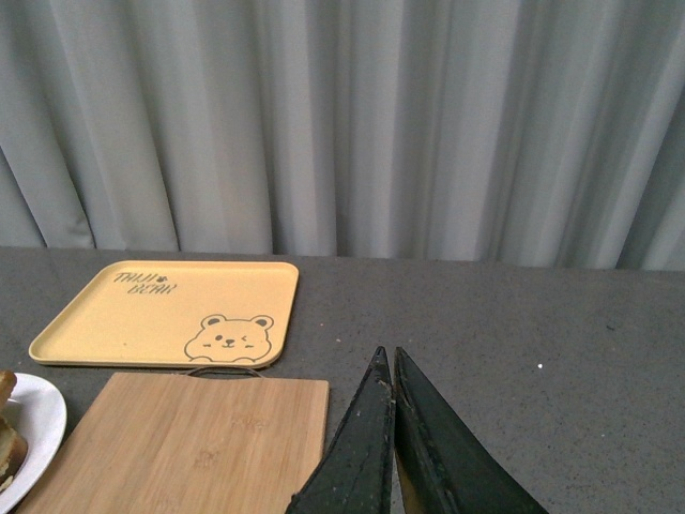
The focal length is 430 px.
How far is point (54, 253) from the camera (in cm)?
72.7
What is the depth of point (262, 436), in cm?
38.8
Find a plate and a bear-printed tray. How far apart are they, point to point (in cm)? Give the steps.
Plate: pixel (34, 409), depth ≈ 41.3 cm
Bear-printed tray: pixel (146, 313), depth ≈ 57.7 cm
Offset in the image plane ≈ 8.2 cm
Depth offset = 57.7 − 41.3 = 16.4 cm
Total distance = √(offset in the image plane² + depth offset²) = √(8.2² + 16.4²) = 18.3 cm
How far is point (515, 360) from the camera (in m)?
0.496
